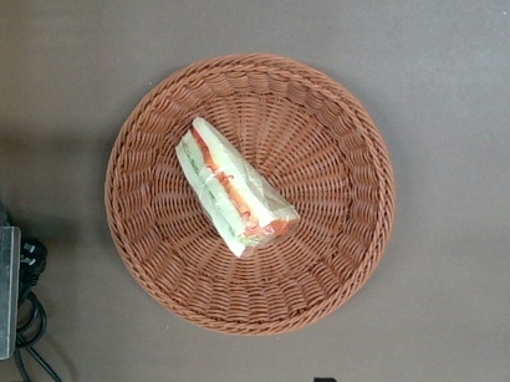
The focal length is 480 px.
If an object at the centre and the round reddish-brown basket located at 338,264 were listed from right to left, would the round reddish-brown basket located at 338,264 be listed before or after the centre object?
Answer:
before
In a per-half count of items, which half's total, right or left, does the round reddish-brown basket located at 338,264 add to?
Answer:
right
